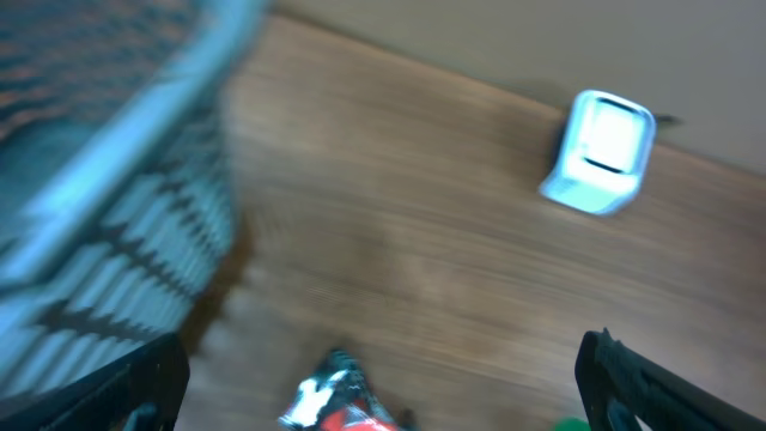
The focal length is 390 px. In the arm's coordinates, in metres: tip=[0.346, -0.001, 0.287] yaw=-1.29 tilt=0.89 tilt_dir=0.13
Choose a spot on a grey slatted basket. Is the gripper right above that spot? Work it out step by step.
Grey slatted basket: pixel (97, 269)
Where the gripper would land: (324, 377)
Offset right in the image ≈ -0.108 m
Offset up in the image ≈ 0.036 m
Image right, in the arm's axes = (cos(yaw), sin(yaw)) = (cos(-1.29), sin(-1.29)) = (0.277, -0.961)
Image up, in the arm's axes = (-sin(yaw), cos(yaw)) = (0.961, 0.277)
Move = offset right × image right + offset up × image up = -0.108 × (0.277, -0.961) + 0.036 × (0.961, 0.277) = (0.005, 0.114) m
New position = tip + move = (0.346, -0.001) + (0.005, 0.114) = (0.351, 0.113) m
Length of the move = √(0.005² + 0.114²) = 0.114 m
Lined up (within 0.02 m)? 0.114 ≥ 0.02, so no
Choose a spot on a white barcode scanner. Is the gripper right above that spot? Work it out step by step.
White barcode scanner: pixel (594, 178)
Where the gripper would land: (324, 377)
Offset right in the image ≈ 0.294 m
Offset up in the image ≈ 0.215 m
Image right, in the arm's axes = (cos(yaw), sin(yaw)) = (cos(-1.29), sin(-1.29)) = (0.277, -0.961)
Image up, in the arm's axes = (-sin(yaw), cos(yaw)) = (0.961, 0.277)
Move = offset right × image right + offset up × image up = 0.294 × (0.277, -0.961) + 0.215 × (0.961, 0.277) = (0.288, -0.223) m
New position = tip + move = (0.346, -0.001) + (0.288, -0.223) = (0.634, -0.224) m
Length of the move = √(0.288² + (-0.223)²) = 0.364 m
Lined up (within 0.02 m)? 0.364 ≥ 0.02, so no
